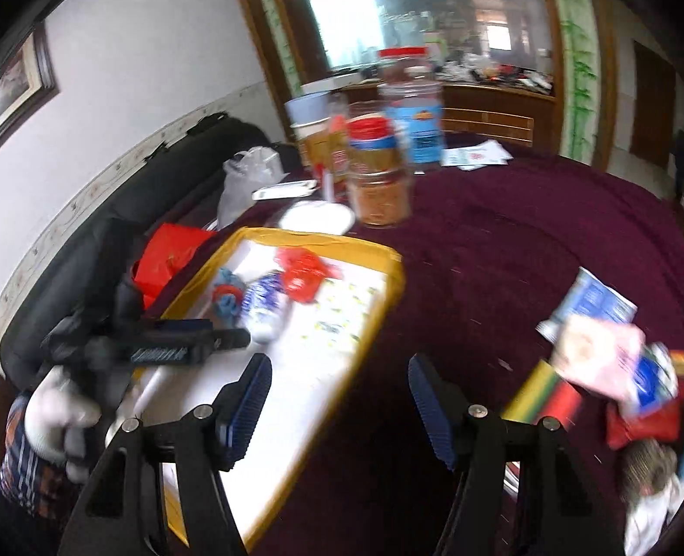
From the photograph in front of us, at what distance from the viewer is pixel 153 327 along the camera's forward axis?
0.200 m

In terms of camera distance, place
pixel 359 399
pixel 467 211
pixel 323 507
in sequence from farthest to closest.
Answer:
pixel 467 211
pixel 359 399
pixel 323 507

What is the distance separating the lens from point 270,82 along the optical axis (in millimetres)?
1203

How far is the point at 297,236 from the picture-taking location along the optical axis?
310mm

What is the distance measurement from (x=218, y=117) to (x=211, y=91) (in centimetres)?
22.4

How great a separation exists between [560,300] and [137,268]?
1203 mm

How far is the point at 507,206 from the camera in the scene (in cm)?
32.3

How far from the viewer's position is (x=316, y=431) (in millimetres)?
150

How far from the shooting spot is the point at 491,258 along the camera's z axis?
0.875ft

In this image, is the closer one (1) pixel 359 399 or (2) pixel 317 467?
(2) pixel 317 467

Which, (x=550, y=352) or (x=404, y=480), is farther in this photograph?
(x=550, y=352)

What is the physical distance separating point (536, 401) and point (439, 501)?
10.1cm

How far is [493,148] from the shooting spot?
1.371ft

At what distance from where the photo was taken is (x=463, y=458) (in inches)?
2.19

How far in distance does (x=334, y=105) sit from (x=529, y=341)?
392 millimetres

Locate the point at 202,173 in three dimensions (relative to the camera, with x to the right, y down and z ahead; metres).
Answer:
(-0.648, -0.493, 1.056)

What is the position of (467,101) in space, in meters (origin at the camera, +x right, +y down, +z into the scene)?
(0.498, -0.708, 0.804)
